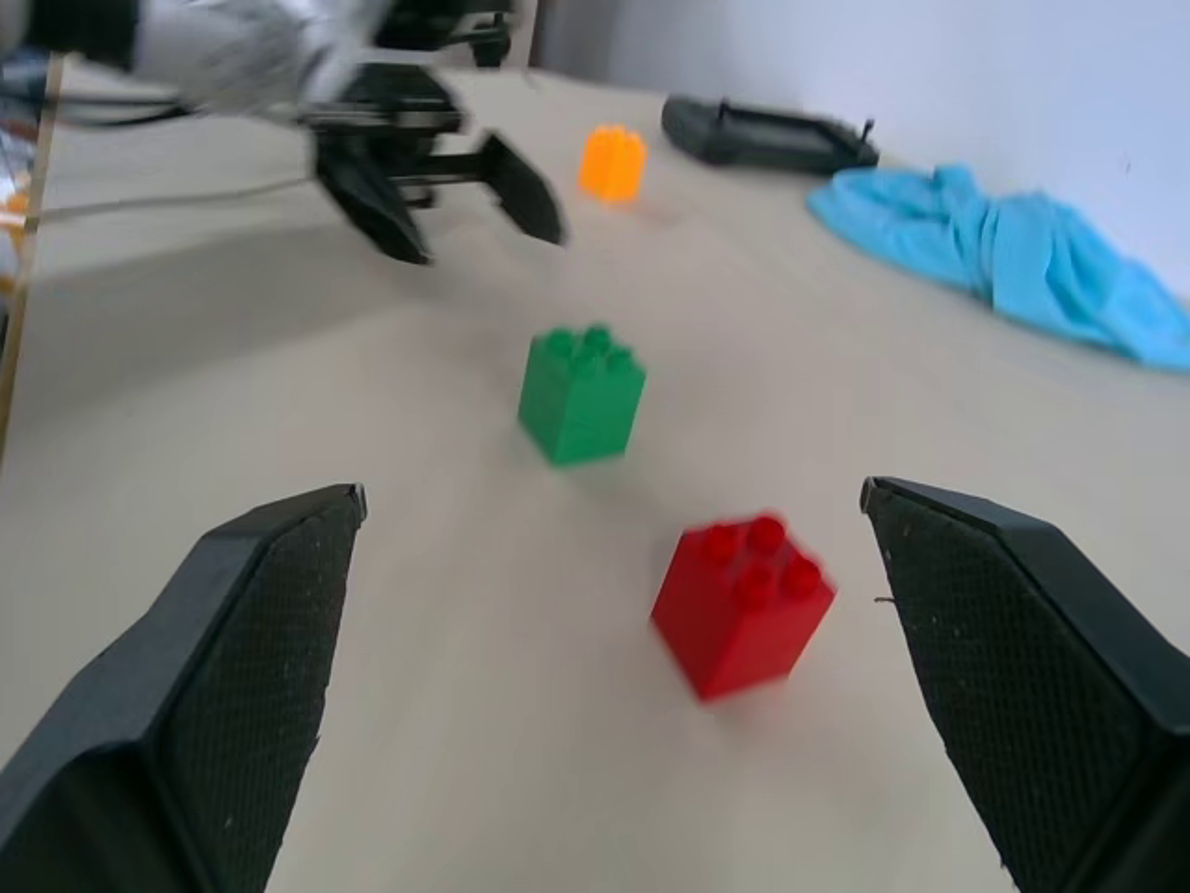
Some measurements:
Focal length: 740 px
the red cube near (740, 605) span across (meters) ... 0.05
the green cube near (584, 380) or the red cube near (740, 605) farther away ... green cube
the green cube near (584, 380) width estimate (meters) ... 0.04
